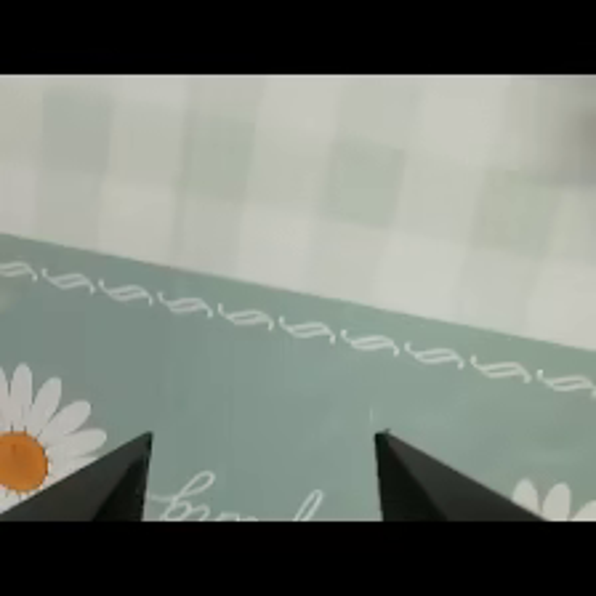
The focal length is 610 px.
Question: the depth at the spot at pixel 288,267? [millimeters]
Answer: About 334 millimeters from the camera.

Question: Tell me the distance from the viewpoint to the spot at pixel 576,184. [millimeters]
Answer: It's about 304 millimeters away.

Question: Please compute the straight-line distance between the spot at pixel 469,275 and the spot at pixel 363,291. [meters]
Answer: About 0.056 meters apart.

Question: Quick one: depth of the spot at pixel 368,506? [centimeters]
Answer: 35.4 centimeters from the camera.

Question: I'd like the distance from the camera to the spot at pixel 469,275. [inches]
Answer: Close to 12.6 inches.

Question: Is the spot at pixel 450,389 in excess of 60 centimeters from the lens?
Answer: No.

